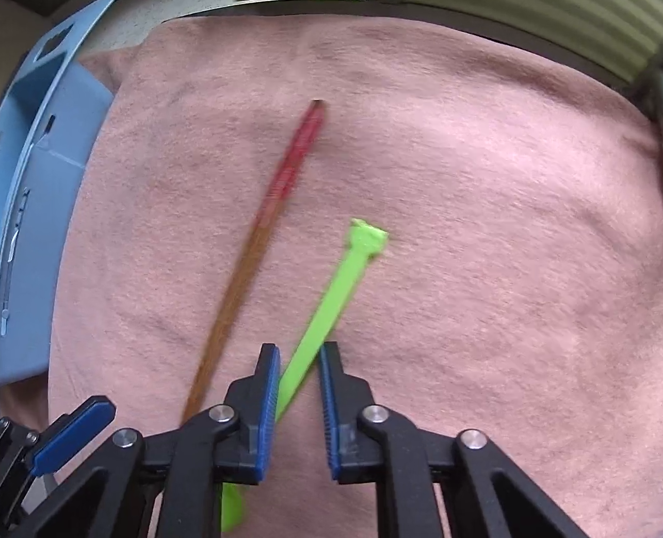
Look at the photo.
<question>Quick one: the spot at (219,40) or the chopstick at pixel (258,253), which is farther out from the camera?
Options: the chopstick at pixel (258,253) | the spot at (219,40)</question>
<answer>the spot at (219,40)</answer>
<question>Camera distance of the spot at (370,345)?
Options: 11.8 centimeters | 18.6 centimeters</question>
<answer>11.8 centimeters</answer>
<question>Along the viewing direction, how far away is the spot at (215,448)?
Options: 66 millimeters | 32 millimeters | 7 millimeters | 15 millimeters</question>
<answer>66 millimeters</answer>
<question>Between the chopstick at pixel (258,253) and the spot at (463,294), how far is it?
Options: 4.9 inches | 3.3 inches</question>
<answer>3.3 inches</answer>
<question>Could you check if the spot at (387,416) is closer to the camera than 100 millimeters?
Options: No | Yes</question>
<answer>Yes</answer>
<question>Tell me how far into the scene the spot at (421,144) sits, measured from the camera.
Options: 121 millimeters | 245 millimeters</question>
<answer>121 millimeters</answer>
